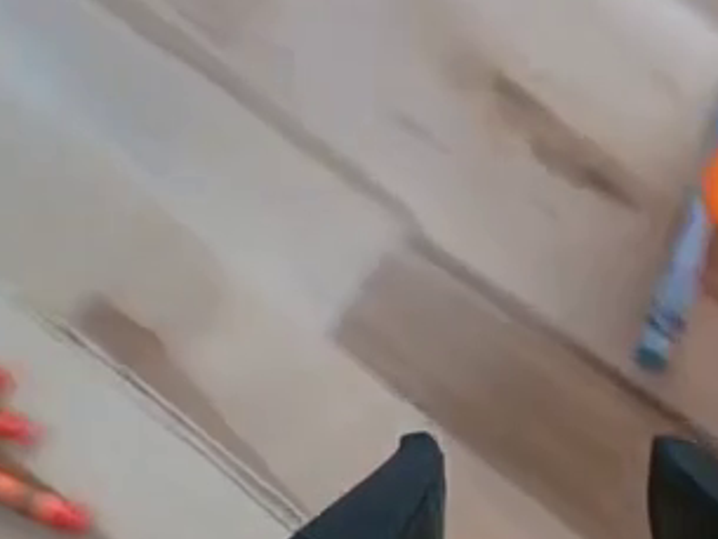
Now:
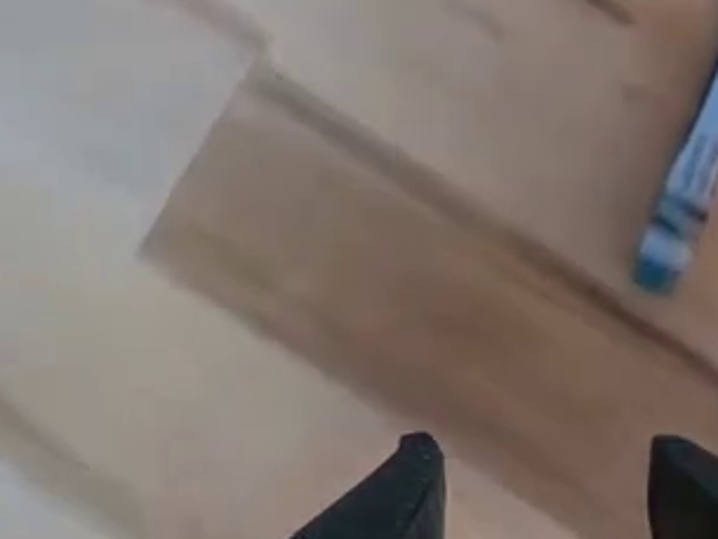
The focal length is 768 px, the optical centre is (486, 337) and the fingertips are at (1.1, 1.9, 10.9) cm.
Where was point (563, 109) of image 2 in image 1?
[592, 257]
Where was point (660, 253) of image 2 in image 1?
[654, 345]
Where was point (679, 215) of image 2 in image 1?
[665, 321]
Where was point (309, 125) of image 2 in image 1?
[436, 265]
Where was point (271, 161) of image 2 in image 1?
[412, 285]
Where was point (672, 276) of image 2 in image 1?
[662, 362]
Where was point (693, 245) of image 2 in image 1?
[676, 341]
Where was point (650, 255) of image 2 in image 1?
[648, 346]
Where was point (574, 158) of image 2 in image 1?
[599, 287]
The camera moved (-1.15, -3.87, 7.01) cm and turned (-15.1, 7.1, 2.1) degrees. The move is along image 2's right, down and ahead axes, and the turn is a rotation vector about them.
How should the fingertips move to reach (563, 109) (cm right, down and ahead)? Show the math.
Match in image 1: (592, 257)
Lens distortion: small
With the camera's turn undone = (592, 257) rotated by (15.1, -7.1, -2.1) degrees = (492, 41)
Parallax in x = 492 - 563 = -71 px
Pixels from centre = 492 - 486 = 6 px
Depth = (focal length * move right - pixels from centre * move ahead) / parallax = (768 * (-1.15) - 6 * 7.01) / (-71) = (-883.2 - 42.06) / (-71) = -925.26 / (-71) = 13.0 cm
Right of the camera = (x - centre x) * depth / focal length = (563 - 486) * 13.0 / 768 = 1.3 cm
Down from the camera = (y - centre y) * depth / focal length = (109 - 337) * 13.0 / 768 = -3.9 cm
Offset = (right, down, depth) - fingertips = (1.3, -3.9, 13.0) - (1.1, 1.9, 10.9) = (0.2, -5.8, 2.1) cm
Is that point where the fingertips would close? no
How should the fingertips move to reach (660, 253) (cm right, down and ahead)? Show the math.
Match in image 1: (654, 345)
Lens distortion: small
With the camera's turn undone = (654, 345) rotated by (15.1, -7.1, -2.1) degrees = (556, 135)
Parallax in y = 135 - 253 = -118 px
Pixels from centre = 135 - 337 = -202 px
Depth = (focal length * move down - pixels from centre * move ahead) / parallax = (768 * (-3.87) - (-202) * 7.01) / (-118) = (-2972.16 - (-1416.02)) / (-118) = -1556.14 / (-118) = 13.2 cm
Right of the camera = (x - centre x) * depth / focal length = (660 - 486) * 13.2 / 768 = 3.0 cm
Down from the camera = (y - centre y) * depth / focal length = (253 - 337) * 13.2 / 768 = -1.4 cm
Offset = (right, down, depth) - fingertips = (3.0, -1.4, 13.2) - (1.1, 1.9, 10.9) = (1.9, -3.3, 2.3) cm
Is that point where the fingertips would close? no
